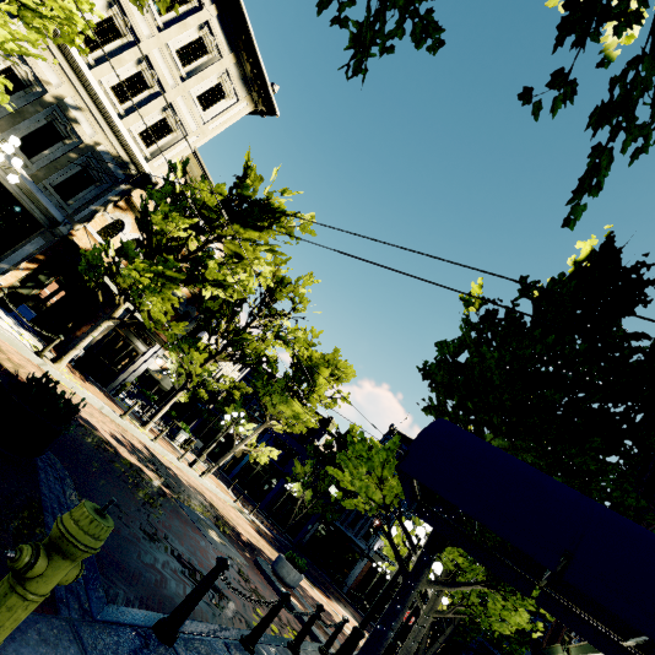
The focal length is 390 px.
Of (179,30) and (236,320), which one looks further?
(236,320)

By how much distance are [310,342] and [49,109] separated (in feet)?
47.3

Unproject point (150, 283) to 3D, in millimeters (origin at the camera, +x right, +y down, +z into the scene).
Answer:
(-5597, -1324, 12389)

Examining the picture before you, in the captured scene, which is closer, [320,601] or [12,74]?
[12,74]

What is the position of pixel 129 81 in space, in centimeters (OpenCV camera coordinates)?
(-722, -888, 1472)

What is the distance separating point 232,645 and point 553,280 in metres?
7.67

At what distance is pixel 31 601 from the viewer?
1.90 metres

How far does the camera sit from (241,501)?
28.2 meters

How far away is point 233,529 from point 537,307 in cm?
1275

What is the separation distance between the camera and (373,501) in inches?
273

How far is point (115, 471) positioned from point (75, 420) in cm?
206

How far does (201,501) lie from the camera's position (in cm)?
1385

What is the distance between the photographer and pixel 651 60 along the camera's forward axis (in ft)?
9.18

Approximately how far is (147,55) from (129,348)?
11.9m

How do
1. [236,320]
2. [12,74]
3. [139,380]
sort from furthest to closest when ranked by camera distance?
[139,380], [236,320], [12,74]

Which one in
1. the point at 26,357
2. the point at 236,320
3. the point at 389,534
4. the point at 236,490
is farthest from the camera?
the point at 236,490

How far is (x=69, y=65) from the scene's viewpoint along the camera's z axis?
13.1 metres

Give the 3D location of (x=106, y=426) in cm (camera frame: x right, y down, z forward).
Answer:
(-670, 303, 1159)

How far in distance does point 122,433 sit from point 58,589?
35.4 ft

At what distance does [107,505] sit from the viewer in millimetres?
2153

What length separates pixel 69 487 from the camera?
4.97 m

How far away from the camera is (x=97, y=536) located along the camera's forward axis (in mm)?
2043

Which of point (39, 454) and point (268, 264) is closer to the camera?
point (39, 454)
